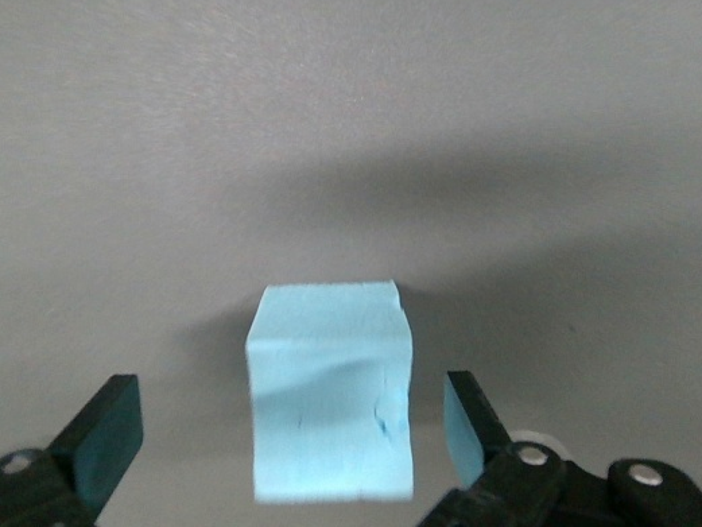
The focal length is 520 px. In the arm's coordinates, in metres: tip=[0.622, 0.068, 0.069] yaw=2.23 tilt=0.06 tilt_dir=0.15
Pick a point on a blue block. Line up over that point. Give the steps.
Blue block: pixel (328, 345)
Spot straight below the gripper: (298, 386)
Gap right in the picture ~ 0.011 m
Gap up in the picture ~ 0.014 m
Picture right, in the arm's axes = (cos(yaw), sin(yaw)) = (cos(2.23), sin(2.23)) = (-0.612, 0.790)
Picture up, in the arm's axes = (-sin(yaw), cos(yaw)) = (-0.790, -0.612)
Move = gap right * picture right + gap up * picture up = 0.011 * (-0.612, 0.790) + 0.014 * (-0.790, -0.612) = (-0.018, 0.000) m
Goal = tip + move = (0.622, 0.068) + (-0.018, 0.000) = (0.604, 0.068) m
Distance to move = sqrt((-0.018)**2 + 0.000**2) = 0.018 m
Lined up before moving (within 0.02 m)? 0.018 < 0.02, so yes
